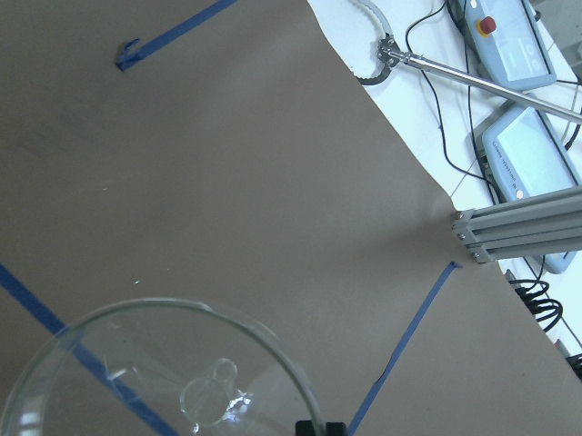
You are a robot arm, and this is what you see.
Question: From the camera, how far is the point at column 356, row 217? In metres, please. Answer in a sentence.
Answer: I'd estimate 0.461 m.

Question: closest to cam between the point at column 200, row 43 and the point at column 55, row 219? Answer in a sentence.
Answer: The point at column 55, row 219 is closer to the camera.

Question: Is the point at column 131, row 183 less than 0.2 m out from the lens?
Answer: No.

Question: I'd like the distance from the camera to the point at column 140, row 169. In metres, please. Tell me briefly.
Answer: Somewhere near 0.360 m.

Question: Roughly how far is the point at column 223, row 99 from the point at column 131, row 183 in the actual scene? In metres, please. Answer in a sentence.
Answer: It's about 0.123 m.

